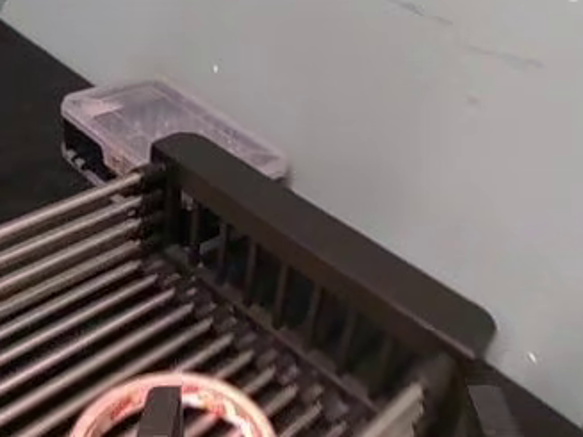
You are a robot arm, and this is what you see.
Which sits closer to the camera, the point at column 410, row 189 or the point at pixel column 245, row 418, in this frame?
The point at pixel column 245, row 418.
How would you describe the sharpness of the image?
Somewhat blurry and low in resolution
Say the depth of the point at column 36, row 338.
37.0 centimeters.
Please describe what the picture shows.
The picture shows a dark rack with a row of parallel metal rods, a pinkish ring-shaped object in the foreground, and a clear plastic case behind the rack, next to a pale grey surface.
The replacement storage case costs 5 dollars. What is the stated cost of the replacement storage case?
5 dollars
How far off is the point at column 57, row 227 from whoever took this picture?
36.6 centimeters.
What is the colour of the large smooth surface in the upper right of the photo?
Light grey
